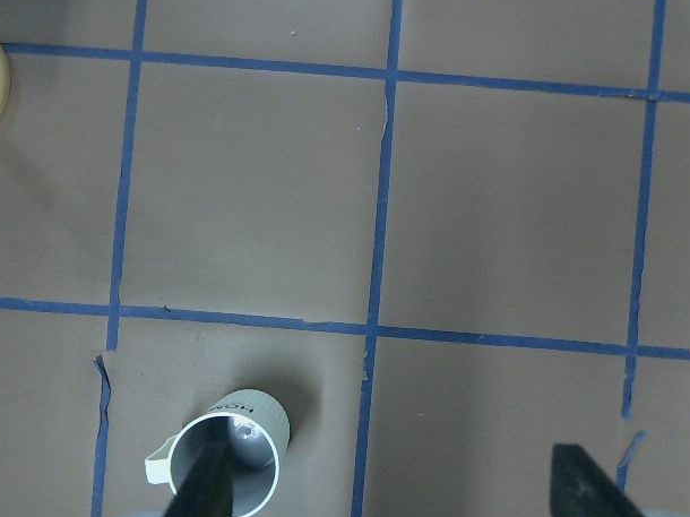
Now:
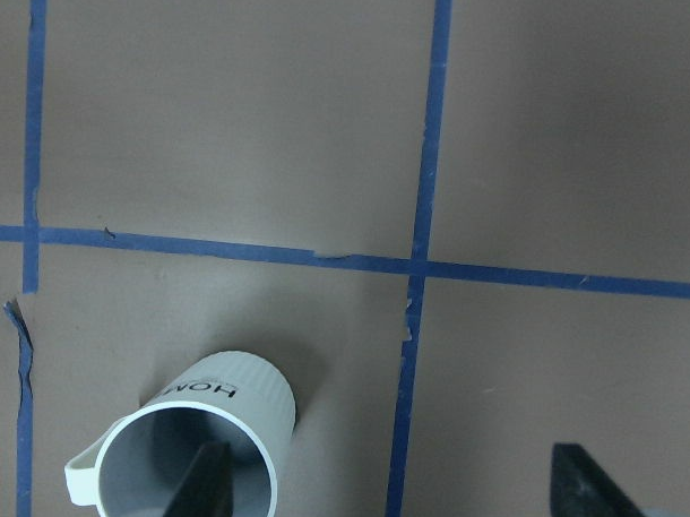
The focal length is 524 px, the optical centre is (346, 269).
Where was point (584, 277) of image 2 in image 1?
[480, 335]
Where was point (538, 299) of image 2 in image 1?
[452, 350]
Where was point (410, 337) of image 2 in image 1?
[366, 378]
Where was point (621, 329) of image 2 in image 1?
[508, 370]
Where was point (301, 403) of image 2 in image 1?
[293, 425]
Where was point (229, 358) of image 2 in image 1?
[245, 393]
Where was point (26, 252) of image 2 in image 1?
[110, 323]
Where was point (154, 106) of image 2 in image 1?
[199, 227]
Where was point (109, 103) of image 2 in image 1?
[170, 225]
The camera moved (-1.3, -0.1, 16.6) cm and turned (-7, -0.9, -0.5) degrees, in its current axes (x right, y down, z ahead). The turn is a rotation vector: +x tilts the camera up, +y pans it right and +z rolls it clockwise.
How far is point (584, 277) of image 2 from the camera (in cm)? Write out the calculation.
Same point in image 1: (480, 335)
Lens distortion: small
Without the rotation = (480, 335) rotated by (7, 0.9, 0.5) degrees = (487, 272)
Parallax in x = 487 − 584 = -97 px
Pixels from centre = 487 − 346 = 141 px
Depth = (focal length × move right − pixels from centre × move ahead) / parallax = (524 × (-1.3) − 141 × 16.6) / (-97) = (-681.2 − 2340.6) / (-97) = -3021.8 / (-97) = 31.2 cm
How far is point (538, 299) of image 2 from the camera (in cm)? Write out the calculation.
Same point in image 1: (452, 350)
Lens distortion: small
Without the rotation = (452, 350) rotated by (7, 0.9, 0.5) degrees = (459, 286)
Parallax in x = 459 − 538 = -79 px
Pixels from centre = 459 − 346 = 113 px
Depth = (focal length × move right − pixels from centre × move ahead) / parallax = (524 × (-1.3) − 113 × 16.6) / (-79) = (-681.2 − 1875.8) / (-79) = -2557 / (-79) = 32.4 cm
